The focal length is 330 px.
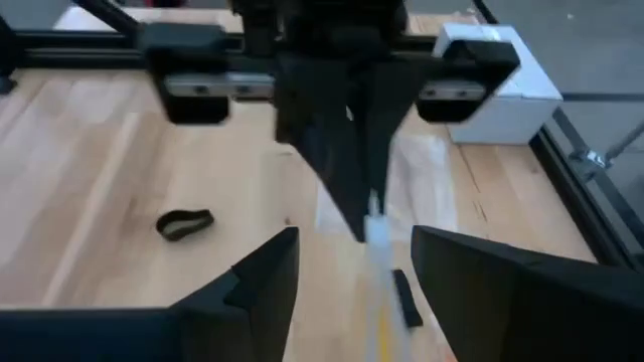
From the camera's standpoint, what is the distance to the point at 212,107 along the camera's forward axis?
182 millimetres

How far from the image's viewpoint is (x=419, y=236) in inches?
3.90

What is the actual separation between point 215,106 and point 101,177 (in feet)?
0.90

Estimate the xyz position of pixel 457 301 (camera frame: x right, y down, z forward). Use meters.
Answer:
(0.033, 0.029, 0.080)

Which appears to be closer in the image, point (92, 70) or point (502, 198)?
point (502, 198)

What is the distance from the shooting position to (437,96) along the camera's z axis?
18.4cm

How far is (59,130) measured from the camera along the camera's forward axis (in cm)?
41.1

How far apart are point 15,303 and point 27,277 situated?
0.078 ft

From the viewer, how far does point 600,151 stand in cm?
144.8

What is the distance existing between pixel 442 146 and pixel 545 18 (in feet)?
8.18

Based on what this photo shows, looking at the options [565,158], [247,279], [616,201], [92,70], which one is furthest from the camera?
[616,201]

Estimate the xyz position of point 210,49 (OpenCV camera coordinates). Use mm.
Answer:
(-47, -55, 135)

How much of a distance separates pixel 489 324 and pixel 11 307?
0.38 meters

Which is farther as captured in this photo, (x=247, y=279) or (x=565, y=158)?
(x=565, y=158)

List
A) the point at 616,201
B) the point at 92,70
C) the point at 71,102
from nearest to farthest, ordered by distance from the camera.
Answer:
the point at 71,102, the point at 92,70, the point at 616,201

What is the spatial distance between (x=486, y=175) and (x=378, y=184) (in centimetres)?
31.2

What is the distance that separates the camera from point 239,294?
6.4 cm

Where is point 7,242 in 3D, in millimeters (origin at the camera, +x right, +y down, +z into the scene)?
(-312, 59, 319)

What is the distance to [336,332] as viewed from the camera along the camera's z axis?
28.4cm

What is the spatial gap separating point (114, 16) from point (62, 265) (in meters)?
0.32

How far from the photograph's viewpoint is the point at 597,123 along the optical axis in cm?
157.3

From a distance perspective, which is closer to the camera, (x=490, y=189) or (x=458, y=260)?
(x=458, y=260)

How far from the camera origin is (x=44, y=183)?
362 millimetres
